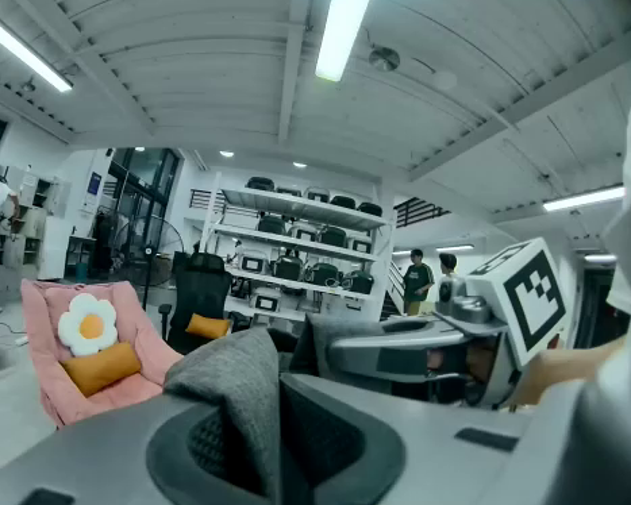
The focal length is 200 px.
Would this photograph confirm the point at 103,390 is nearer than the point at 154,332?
Yes

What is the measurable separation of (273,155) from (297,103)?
84.7 cm

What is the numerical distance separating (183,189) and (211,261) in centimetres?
686.1

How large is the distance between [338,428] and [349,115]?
266.9 centimetres

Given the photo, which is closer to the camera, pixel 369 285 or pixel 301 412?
pixel 301 412

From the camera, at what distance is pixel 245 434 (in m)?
0.063

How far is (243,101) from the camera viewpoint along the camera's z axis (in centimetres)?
198.8

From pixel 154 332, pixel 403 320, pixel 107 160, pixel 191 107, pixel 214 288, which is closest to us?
pixel 403 320

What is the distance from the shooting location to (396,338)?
144 mm

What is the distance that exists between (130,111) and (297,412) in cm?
329.5

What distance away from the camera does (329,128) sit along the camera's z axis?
2.411m

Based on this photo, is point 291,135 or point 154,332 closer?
point 154,332

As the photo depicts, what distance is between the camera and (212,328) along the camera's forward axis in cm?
145.7

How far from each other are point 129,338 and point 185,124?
2899 millimetres

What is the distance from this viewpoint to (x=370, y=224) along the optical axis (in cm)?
245.6

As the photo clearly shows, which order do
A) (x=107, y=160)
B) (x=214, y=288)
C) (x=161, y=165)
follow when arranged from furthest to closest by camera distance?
(x=161, y=165) > (x=107, y=160) > (x=214, y=288)

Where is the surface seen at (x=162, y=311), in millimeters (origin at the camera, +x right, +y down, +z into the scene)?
(-1023, 392, 1096)

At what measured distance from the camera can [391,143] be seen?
251.8cm

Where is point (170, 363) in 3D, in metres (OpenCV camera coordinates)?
(-0.705, 0.561, 0.762)

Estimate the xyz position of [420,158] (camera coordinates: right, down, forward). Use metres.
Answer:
(1.465, -1.278, 2.660)

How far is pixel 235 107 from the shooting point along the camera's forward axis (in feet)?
6.754

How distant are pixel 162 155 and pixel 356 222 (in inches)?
275.10

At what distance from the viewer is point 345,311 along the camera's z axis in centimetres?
223.5
